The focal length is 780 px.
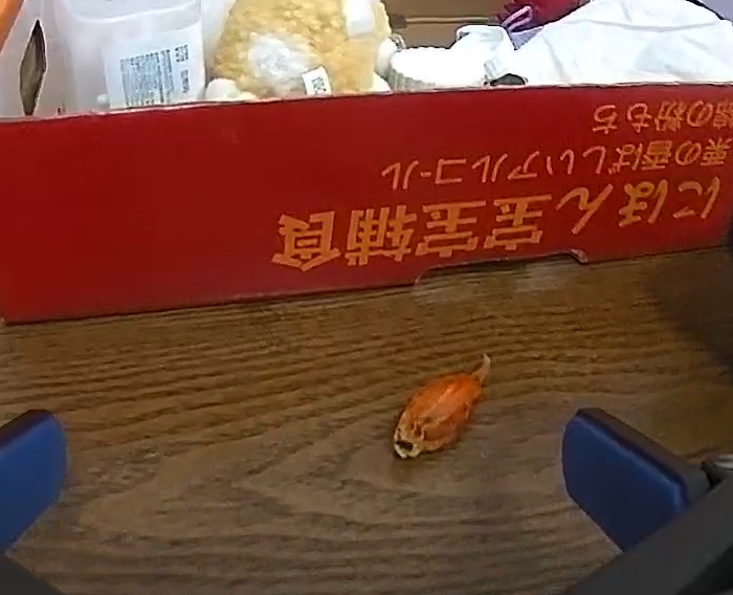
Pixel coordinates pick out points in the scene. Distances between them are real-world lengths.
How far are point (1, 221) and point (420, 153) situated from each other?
11.8 centimetres

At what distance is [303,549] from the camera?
0.178 m

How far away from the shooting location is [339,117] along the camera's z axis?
19.9 centimetres

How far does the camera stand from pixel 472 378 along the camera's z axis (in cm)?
21.2

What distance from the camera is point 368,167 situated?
212 mm

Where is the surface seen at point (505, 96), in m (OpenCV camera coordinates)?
(0.038, -0.054, 0.206)

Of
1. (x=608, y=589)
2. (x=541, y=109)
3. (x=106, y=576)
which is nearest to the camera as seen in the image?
(x=608, y=589)

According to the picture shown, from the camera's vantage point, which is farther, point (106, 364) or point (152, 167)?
point (106, 364)

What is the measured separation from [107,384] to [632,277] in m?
0.175

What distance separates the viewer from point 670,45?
0.896 feet

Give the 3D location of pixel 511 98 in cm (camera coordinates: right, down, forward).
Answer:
(4.0, -5.4, 20.7)

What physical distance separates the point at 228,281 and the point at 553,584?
0.126 metres

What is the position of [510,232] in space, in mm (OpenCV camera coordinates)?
(45, -20, 244)

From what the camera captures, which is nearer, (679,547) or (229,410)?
(679,547)

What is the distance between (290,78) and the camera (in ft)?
0.768

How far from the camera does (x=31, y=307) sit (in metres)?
0.221

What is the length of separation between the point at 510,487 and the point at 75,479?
11.0 centimetres

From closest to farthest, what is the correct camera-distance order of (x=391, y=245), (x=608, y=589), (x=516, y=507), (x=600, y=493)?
(x=608, y=589)
(x=600, y=493)
(x=516, y=507)
(x=391, y=245)

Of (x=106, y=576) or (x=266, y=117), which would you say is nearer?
(x=106, y=576)

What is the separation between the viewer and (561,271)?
260 mm

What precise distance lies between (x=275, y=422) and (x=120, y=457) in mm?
42

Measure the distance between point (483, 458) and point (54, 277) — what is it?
131mm

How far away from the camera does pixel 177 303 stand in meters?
0.233
